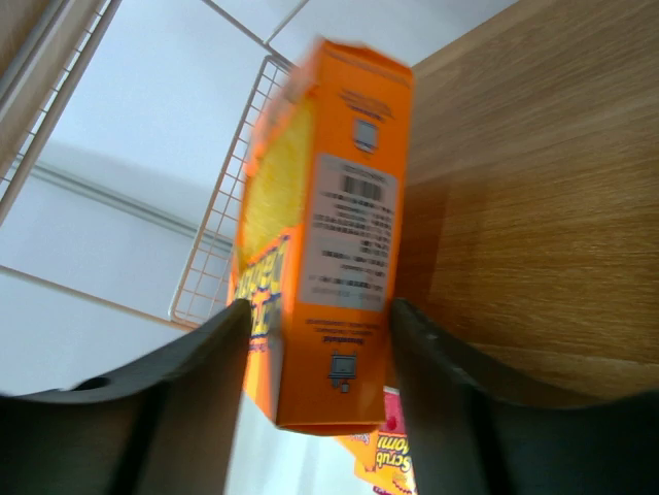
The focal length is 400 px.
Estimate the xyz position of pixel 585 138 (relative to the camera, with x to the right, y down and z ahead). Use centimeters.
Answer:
(8.6, -3.7, 13.3)

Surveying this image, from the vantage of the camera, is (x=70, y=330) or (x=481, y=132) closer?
(x=481, y=132)

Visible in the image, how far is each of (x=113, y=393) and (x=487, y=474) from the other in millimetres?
61

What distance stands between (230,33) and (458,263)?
0.356 metres

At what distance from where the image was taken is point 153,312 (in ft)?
3.140

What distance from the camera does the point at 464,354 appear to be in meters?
0.092

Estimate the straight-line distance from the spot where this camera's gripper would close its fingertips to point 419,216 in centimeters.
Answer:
6.9

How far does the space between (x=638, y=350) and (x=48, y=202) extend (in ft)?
3.350

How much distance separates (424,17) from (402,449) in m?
0.390

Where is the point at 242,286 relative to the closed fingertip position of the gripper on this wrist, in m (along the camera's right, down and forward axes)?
(-0.036, -0.004, 0.035)

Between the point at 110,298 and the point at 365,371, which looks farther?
the point at 110,298

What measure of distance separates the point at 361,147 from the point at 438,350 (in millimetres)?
74

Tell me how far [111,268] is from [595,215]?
98.1 centimetres

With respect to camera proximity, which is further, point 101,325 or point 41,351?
point 101,325

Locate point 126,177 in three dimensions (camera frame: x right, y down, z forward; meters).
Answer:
(-0.418, -0.150, 0.824)

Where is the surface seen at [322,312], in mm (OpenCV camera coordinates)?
(-2, 19, 126)

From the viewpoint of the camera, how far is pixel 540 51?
165 millimetres

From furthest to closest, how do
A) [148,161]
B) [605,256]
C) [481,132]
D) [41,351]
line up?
[41,351]
[148,161]
[481,132]
[605,256]

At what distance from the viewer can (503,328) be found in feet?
0.437

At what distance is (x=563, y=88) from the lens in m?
0.148

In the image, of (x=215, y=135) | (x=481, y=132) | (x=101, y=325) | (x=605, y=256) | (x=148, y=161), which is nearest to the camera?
(x=605, y=256)

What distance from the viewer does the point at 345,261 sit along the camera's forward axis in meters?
0.131

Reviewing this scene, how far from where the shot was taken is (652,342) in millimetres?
99

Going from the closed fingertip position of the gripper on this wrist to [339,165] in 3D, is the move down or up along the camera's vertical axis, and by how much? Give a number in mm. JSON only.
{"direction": "up", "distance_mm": 49}

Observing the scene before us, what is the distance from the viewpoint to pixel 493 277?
0.469 feet

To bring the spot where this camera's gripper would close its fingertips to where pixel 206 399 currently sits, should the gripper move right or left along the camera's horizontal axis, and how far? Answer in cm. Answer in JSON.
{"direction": "left", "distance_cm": 2.4}

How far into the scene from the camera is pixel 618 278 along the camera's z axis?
11.0cm
